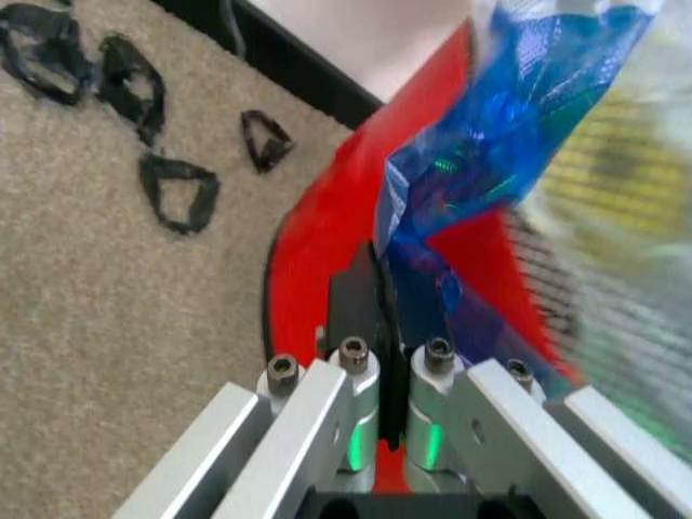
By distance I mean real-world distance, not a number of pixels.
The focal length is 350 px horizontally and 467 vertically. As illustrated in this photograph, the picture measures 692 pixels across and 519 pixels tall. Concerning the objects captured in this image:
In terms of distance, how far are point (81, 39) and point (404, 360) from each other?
0.34 metres

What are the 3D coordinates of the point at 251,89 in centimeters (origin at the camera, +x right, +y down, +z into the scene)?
(-10.4, -14.3, 39.1)

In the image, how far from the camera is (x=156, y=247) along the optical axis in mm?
281

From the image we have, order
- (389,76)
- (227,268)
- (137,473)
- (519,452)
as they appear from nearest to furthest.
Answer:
1. (519,452)
2. (137,473)
3. (227,268)
4. (389,76)

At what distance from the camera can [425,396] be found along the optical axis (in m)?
0.09

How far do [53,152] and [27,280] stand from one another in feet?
0.25

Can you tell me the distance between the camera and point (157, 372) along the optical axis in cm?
25.5

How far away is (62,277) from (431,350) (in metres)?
0.26

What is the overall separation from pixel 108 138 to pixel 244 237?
4.85 inches

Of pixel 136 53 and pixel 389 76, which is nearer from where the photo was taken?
pixel 136 53

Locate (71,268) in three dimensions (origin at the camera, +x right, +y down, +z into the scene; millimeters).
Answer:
(-189, 4, 242)

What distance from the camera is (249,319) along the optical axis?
1.025 ft

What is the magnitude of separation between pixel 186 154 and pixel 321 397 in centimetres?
29.8

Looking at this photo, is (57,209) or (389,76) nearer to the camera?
(57,209)

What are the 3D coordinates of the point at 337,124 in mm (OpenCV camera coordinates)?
(-9, -134, 465)

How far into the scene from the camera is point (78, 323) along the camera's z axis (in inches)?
9.23

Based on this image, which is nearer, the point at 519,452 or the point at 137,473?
the point at 519,452

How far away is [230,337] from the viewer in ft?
0.97

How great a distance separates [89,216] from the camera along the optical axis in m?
0.26

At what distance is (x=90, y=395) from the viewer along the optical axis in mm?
227

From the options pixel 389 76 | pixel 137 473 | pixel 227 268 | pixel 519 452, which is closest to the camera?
pixel 519 452

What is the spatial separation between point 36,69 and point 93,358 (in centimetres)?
17.1

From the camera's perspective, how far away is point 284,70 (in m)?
0.41
